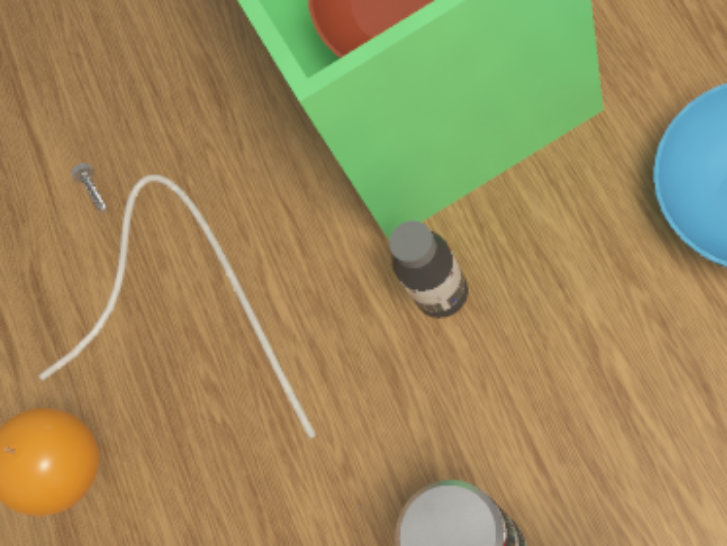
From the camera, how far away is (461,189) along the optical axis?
81.0 cm

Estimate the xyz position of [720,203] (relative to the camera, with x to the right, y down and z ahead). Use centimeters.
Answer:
(26.6, -5.2, 75.7)

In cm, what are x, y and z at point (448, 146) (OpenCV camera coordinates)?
(6.2, -9.2, 74.8)

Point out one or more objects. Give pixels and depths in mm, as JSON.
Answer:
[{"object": "can", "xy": [459, 543], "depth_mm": 604}]

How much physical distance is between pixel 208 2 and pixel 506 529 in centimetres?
57.3

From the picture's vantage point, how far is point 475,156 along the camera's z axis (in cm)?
77.8

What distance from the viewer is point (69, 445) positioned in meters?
0.77

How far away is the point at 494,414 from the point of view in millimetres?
751

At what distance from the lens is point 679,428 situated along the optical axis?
2.332 feet

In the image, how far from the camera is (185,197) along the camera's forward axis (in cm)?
88.3

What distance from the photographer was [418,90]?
67.4cm

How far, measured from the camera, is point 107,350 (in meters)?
0.86
